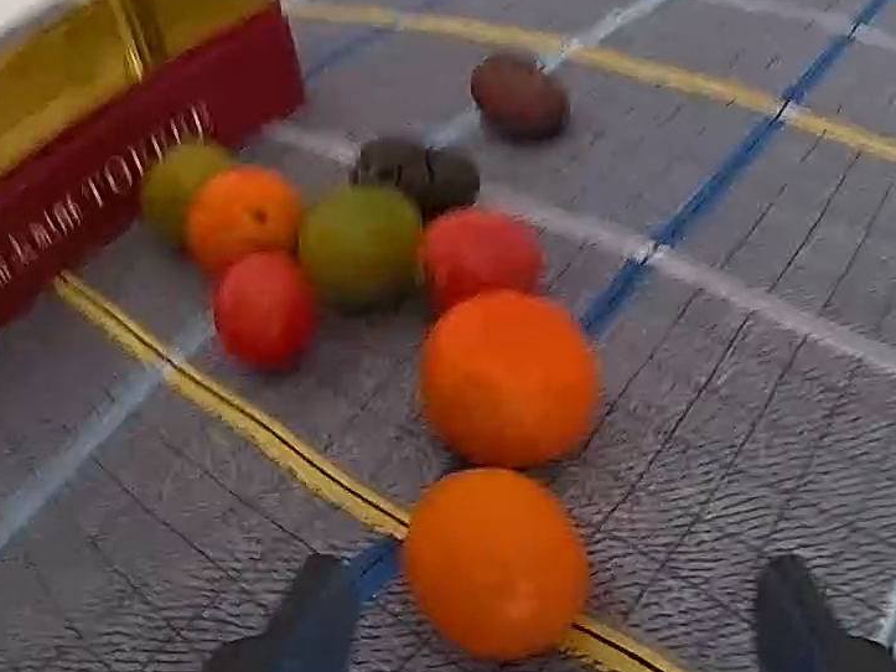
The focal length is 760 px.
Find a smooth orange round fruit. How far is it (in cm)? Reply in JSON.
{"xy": [493, 556], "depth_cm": 13.2}
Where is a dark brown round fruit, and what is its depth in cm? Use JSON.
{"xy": [521, 102], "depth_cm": 26.0}
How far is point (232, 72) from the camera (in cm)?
27.4
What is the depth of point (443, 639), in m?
0.151
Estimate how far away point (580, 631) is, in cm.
15.0
